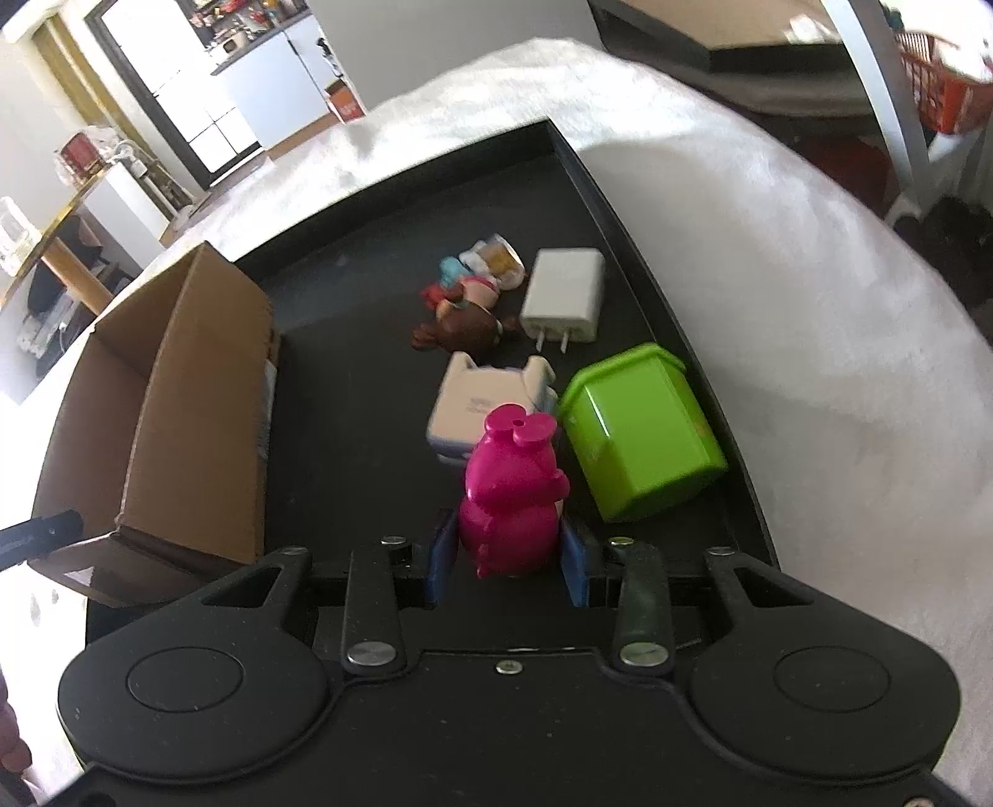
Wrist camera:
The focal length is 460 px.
More than 1 centimeter wide: is that true of the pink toy at (515, 483)? -> Yep
Tell me how wide the white charger at (563, 298) is. Report lengths in cm. No need to be exact. -> 4
Of the green block at (632, 418) and the white charger at (563, 298), which is a longer way from the camera? -> white charger
Which of these is closer to the viewer: the pink toy at (515, 483) or the cardboard box at (160, 435)? -> pink toy
